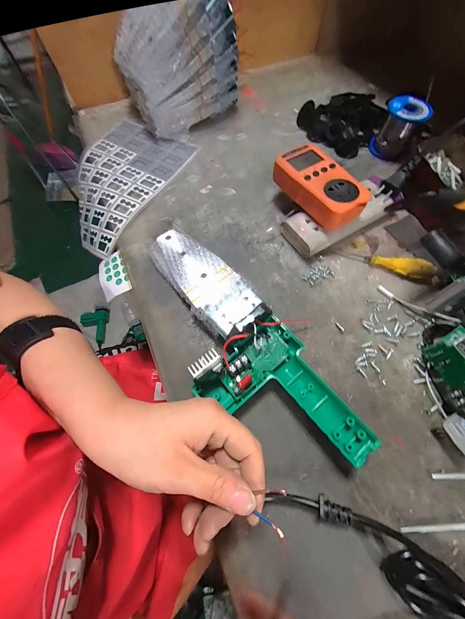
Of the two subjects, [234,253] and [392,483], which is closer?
[392,483]

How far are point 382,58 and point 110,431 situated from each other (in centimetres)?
95.8

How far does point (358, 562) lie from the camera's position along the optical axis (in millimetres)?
200

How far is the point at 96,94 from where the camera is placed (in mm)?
489

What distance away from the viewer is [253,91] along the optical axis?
462mm

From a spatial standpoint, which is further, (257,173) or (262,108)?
(262,108)

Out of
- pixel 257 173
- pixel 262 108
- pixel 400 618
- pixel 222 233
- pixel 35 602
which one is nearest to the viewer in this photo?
pixel 35 602

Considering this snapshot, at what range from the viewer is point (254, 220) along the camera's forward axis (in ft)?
1.139

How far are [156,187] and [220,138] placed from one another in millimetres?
161

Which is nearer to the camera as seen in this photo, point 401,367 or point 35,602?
point 35,602

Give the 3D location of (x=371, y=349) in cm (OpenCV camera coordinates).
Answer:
(16.1, 4.7, 26.8)

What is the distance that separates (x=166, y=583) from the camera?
326mm

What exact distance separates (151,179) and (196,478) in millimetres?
407

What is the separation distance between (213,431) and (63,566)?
0.516 ft

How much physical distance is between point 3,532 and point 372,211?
47.1 cm

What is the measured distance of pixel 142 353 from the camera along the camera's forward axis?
460mm

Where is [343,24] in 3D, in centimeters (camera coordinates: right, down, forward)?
(25.5, -65.3, 53.0)

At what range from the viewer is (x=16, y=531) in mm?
151

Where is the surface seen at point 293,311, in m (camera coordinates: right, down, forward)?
(0.076, 0.003, 0.291)

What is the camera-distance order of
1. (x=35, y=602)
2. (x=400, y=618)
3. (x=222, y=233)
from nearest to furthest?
1. (x=35, y=602)
2. (x=400, y=618)
3. (x=222, y=233)

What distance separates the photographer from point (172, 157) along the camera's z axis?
400 millimetres

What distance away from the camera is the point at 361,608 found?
18.9cm
